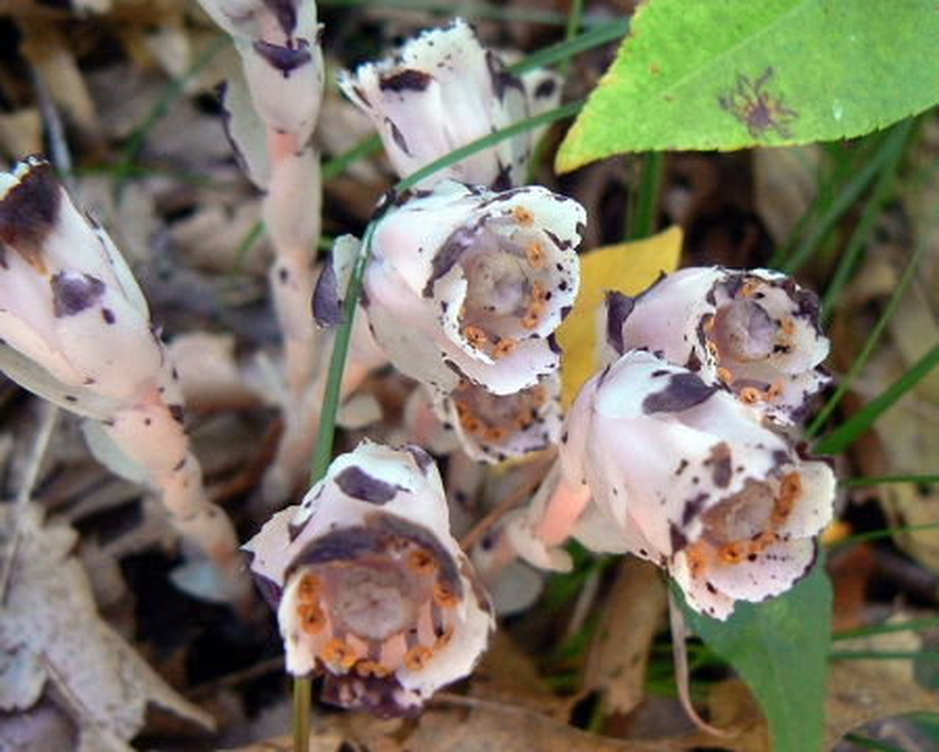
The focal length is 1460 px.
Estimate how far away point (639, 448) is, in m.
0.100
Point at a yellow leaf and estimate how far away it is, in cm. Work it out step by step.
Location: (606, 278)
Edge pixels: (562, 402), (675, 226)
Apparent size = sqrt((675 - 562)^2 + (402 - 226)^2) = 209 px
True size: about 2.0 cm
Depth = focal length * true size / apparent size = 1460 * 2.0 / 209 = 14.0 cm
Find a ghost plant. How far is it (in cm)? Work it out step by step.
Location: (374, 583)
Edge pixels: (343, 456), (405, 713)
Apparent size = sqrt((405 - 343)^2 + (713 - 456)^2) = 264 px
True size: about 1.9 cm
Depth = focal length * true size / apparent size = 1460 * 1.9 / 264 = 10.5 cm
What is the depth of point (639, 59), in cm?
10.2
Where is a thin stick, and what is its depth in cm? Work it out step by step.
Location: (685, 669)
Edge pixels: (668, 592), (706, 732)
Apparent size = sqrt((706 - 668)^2 + (732 - 592)^2) = 145 px
True size: about 1.3 cm
Depth = focal length * true size / apparent size = 1460 * 1.3 / 145 = 13.1 cm
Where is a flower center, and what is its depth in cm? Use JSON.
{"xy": [374, 602], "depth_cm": 10.9}
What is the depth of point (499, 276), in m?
0.112
